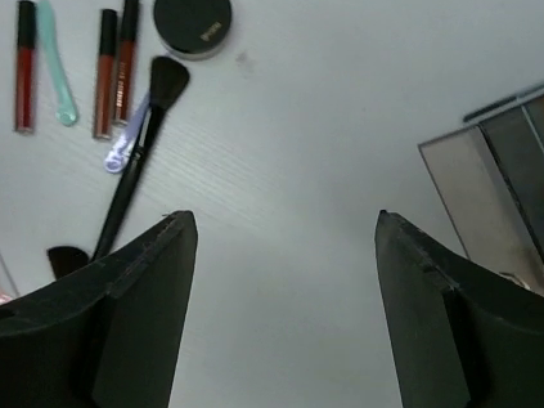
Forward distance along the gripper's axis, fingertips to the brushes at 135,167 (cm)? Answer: Approx. 16.0 centimeters.
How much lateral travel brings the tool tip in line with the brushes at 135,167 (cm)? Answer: 11.3 centimeters left or so.
